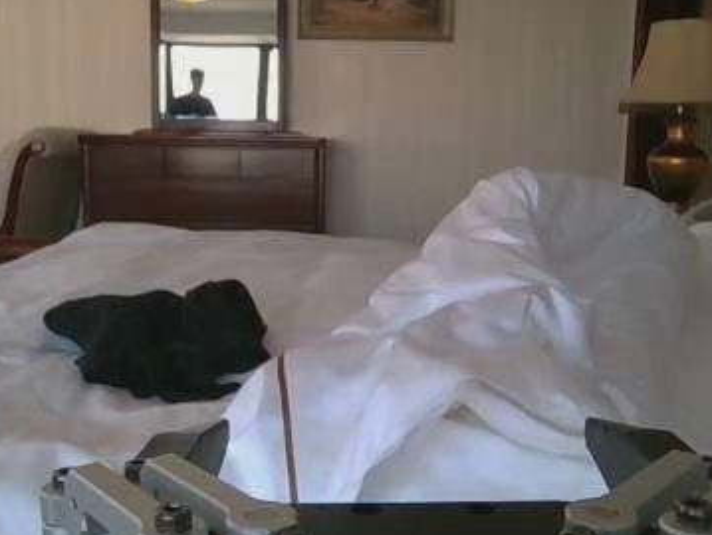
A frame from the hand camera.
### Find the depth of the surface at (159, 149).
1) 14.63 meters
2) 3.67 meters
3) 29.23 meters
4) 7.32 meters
2

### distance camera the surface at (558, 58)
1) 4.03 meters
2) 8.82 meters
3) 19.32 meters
1

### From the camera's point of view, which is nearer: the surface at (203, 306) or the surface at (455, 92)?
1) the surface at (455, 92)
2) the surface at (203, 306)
2

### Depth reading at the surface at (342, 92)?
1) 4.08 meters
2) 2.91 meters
1

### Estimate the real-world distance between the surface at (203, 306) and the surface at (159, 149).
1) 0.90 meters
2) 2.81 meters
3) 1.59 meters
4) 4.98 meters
2

